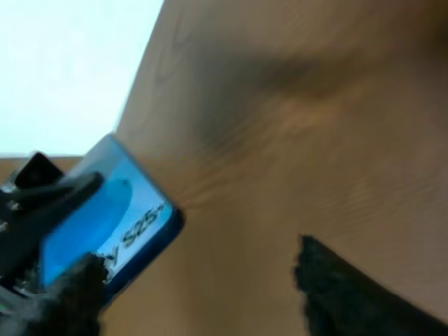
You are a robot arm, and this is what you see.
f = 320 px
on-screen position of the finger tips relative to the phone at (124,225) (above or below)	below
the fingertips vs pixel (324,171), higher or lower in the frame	lower
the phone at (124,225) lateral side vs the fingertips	left
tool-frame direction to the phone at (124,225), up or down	down
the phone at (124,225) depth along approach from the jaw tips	62 millimeters
